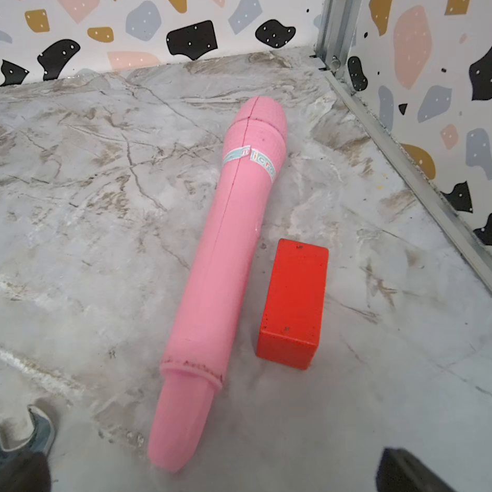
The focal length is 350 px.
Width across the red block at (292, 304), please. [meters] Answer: Approximately 0.028 m.
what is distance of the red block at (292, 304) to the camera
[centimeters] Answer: The camera is 17.6 cm from the red block at (292, 304).
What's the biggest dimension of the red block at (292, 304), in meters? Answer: It's about 0.062 m long.
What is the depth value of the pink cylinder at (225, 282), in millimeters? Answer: It's about 179 mm away.
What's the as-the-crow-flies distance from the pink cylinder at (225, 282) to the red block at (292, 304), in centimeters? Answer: Best guess: 3.5 cm.
